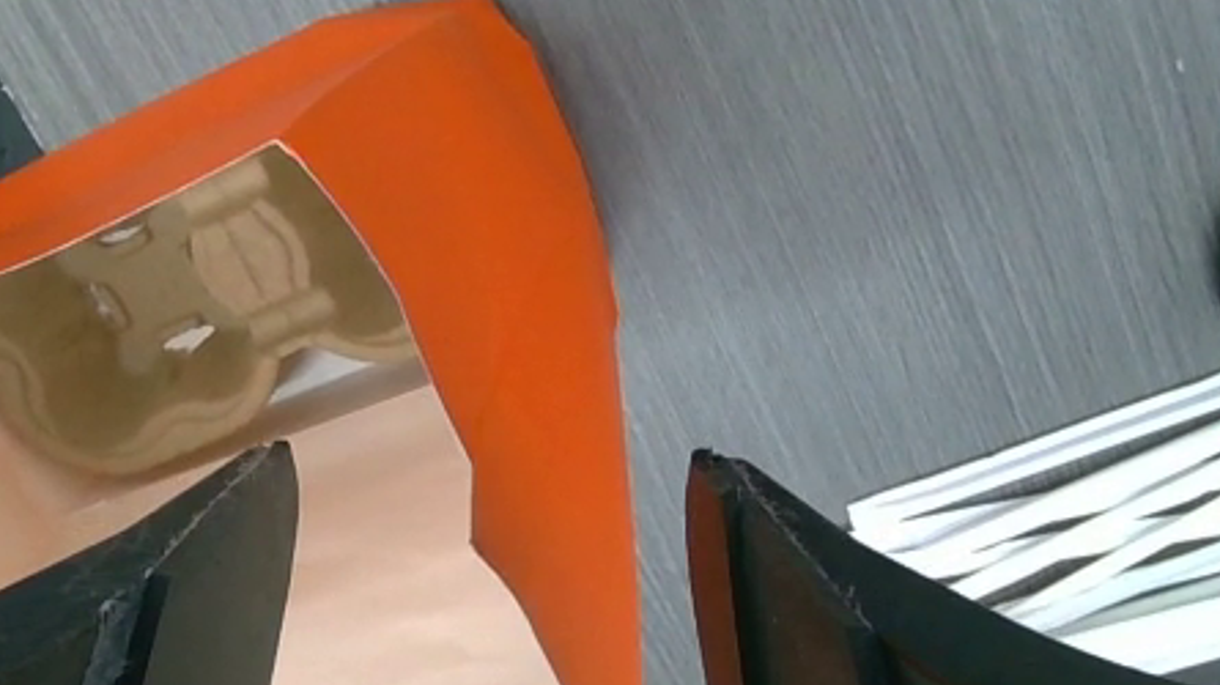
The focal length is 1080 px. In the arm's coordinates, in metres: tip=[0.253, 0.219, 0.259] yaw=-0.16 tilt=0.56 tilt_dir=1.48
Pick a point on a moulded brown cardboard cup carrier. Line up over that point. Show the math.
Moulded brown cardboard cup carrier: pixel (182, 308)
Where the gripper would land: (539, 182)
Gap right in the image ~ -0.125 m
Gap up in the image ~ -0.041 m
Image right, in the arm's axes = (cos(yaw), sin(yaw)) = (cos(-0.16), sin(-0.16)) = (0.987, -0.159)
Image up, in the arm's axes = (-sin(yaw), cos(yaw)) = (0.159, 0.987)
Move = gap right * image right + gap up * image up = -0.125 * (0.987, -0.159) + (-0.041) * (0.159, 0.987) = (-0.130, -0.021) m
New position = tip + move = (0.253, 0.219) + (-0.130, -0.021) = (0.123, 0.198) m
Length of the move = sqrt((-0.130)**2 + (-0.021)**2) = 0.132 m
Lined up before moving (within 0.02 m)? 0.132 >= 0.02, so no
